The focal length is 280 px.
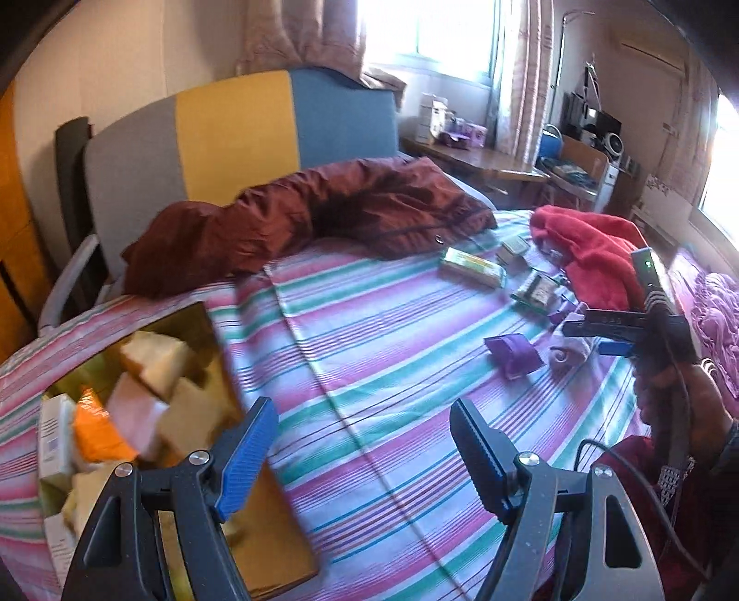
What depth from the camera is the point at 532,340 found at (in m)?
0.32

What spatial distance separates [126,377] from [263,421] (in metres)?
0.24

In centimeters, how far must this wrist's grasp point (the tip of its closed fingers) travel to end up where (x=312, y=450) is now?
12.1

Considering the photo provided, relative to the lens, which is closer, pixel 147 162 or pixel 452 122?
pixel 147 162

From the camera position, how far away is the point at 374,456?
0.22 metres

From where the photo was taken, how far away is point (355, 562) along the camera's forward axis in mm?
155

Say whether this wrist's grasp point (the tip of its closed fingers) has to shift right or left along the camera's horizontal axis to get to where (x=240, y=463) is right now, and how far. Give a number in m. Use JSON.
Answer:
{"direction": "left", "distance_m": 0.040}

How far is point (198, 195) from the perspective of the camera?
71.6 cm

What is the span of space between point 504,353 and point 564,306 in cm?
15.3

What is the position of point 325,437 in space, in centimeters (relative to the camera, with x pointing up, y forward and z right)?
(-9.7, 22.8, -3.2)

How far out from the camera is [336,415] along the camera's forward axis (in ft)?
0.80

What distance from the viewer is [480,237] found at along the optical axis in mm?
491

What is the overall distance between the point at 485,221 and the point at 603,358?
0.32 metres

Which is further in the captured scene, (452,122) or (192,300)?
(452,122)

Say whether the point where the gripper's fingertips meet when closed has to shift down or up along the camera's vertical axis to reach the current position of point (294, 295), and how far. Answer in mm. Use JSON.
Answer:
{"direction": "up", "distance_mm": 71}

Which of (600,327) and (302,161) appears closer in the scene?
(600,327)

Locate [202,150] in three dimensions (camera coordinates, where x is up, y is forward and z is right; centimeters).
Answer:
(52.7, 64.5, -49.0)

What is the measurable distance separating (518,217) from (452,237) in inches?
11.53

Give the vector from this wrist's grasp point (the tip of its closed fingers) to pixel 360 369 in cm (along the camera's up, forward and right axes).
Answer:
(-1.1, 15.1, -0.3)

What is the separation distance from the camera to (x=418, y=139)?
1.05 meters

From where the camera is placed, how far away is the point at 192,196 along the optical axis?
709 mm

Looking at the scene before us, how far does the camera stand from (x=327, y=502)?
18.9 centimetres

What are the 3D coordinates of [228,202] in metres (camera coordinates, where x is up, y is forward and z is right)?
(0.383, 0.771, -0.425)

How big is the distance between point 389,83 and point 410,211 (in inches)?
28.42

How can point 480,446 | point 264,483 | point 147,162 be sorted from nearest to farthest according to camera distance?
point 480,446, point 264,483, point 147,162

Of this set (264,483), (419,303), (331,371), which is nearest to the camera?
(264,483)

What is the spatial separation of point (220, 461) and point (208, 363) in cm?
23.6
